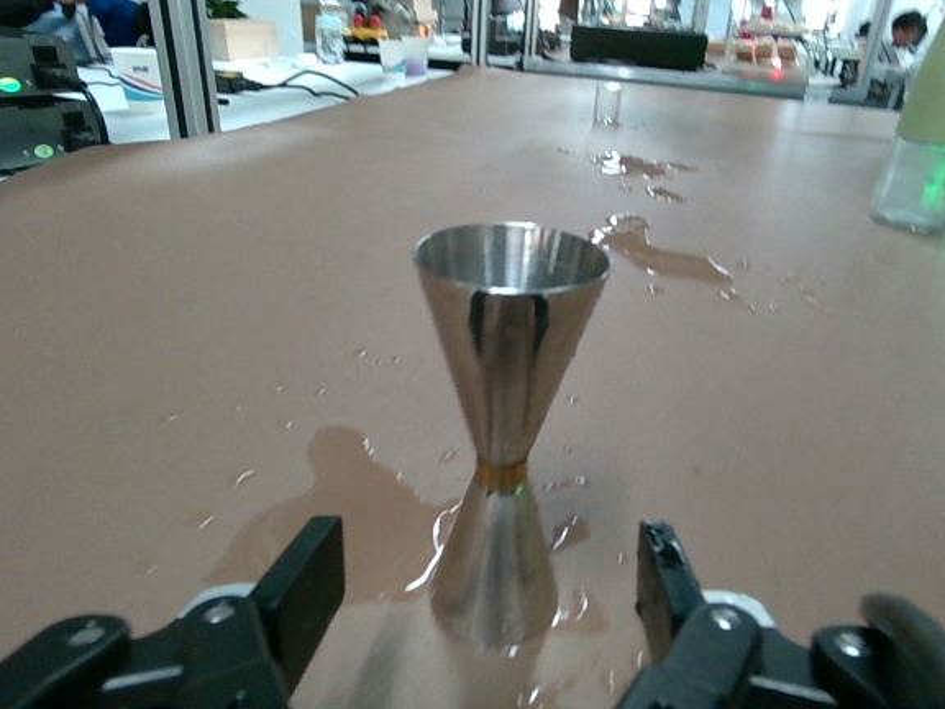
Give the lateral move that would center the gripper on the small cone-shaped silver metal cup seen at 479,266. Reply in plain English. Compared with the fingertips, the small cone-shaped silver metal cup seen at 479,266 sits off to the side by 0.3 cm to the left.
how far till the fingertips are even with the small cone-shaped silver metal cup seen at 479,266
Reply in plain English. Ignoring sideways offset, the small cone-shaped silver metal cup seen at 479,266 is ahead of the fingertips along the gripper's pointing direction by 1.5 cm.
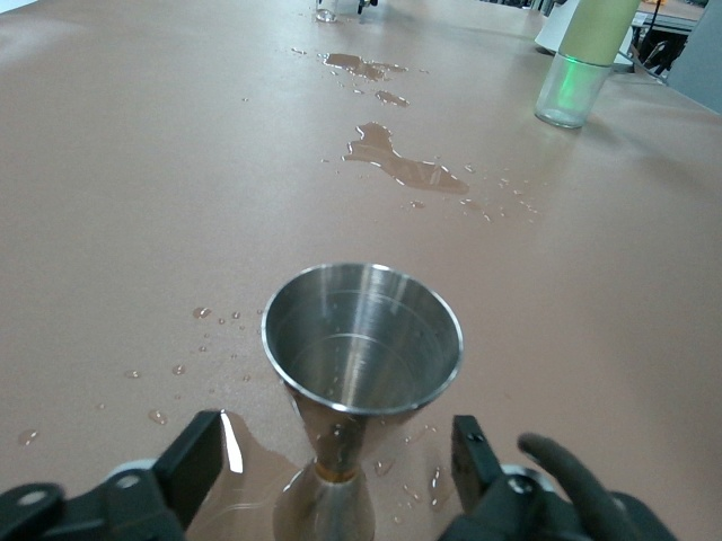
Give the lateral move that would center the gripper on the silver cup seen at 362,343. Reply in plain English. Compared with the fingertips, the silver cup seen at 362,343 sits off to the side by 1.0 cm to the right.
